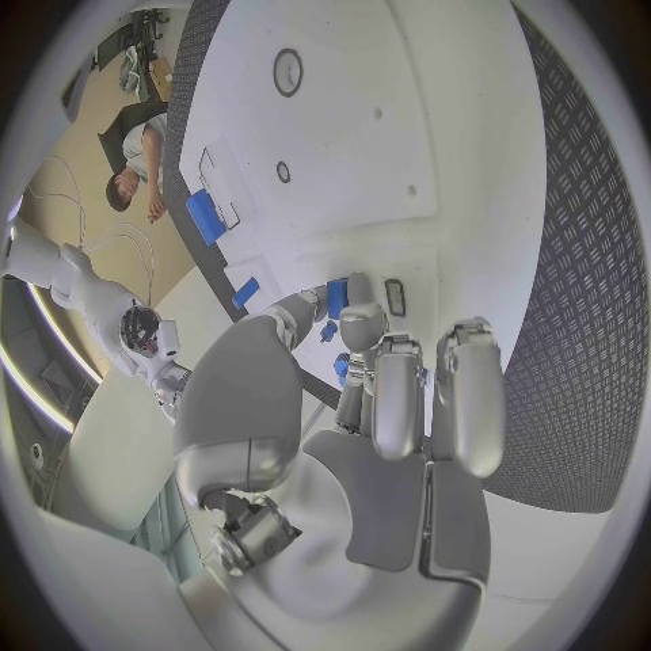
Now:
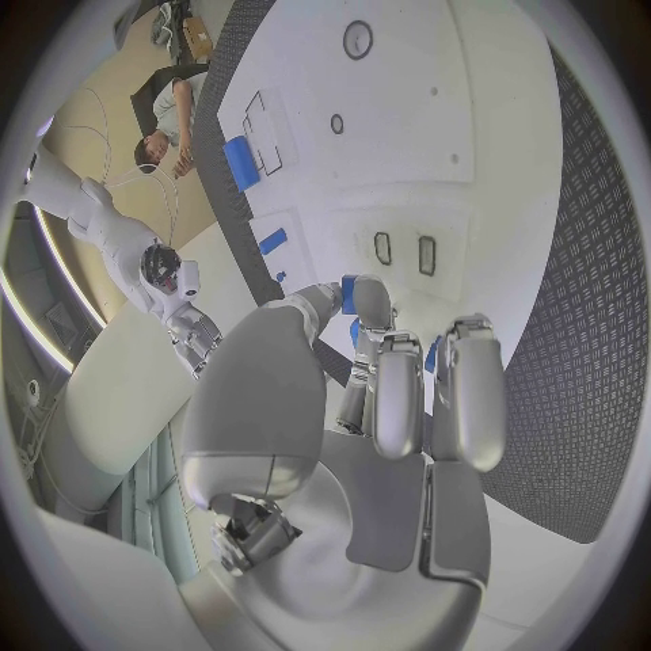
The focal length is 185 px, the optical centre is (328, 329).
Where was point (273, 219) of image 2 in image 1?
[244, 267]
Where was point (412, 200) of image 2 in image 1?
[373, 242]
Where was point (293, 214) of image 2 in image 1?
[262, 263]
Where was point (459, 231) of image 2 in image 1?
[427, 268]
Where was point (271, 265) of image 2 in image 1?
[251, 310]
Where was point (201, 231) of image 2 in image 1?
[181, 278]
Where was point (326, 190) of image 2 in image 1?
[287, 239]
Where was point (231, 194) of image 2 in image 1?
[202, 245]
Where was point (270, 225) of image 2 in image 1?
[243, 275]
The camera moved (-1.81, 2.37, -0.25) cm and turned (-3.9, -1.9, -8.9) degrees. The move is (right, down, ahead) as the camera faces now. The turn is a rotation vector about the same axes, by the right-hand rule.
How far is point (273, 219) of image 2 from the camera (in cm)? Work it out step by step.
Match in image 1: (244, 267)
Lens distortion: too large to triangulate
Depth by eye ≈ 22.9 cm
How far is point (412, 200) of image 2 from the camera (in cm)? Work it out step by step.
Match in image 1: (373, 242)
Lens distortion: too large to triangulate
Depth by eye ≈ 10.0 cm
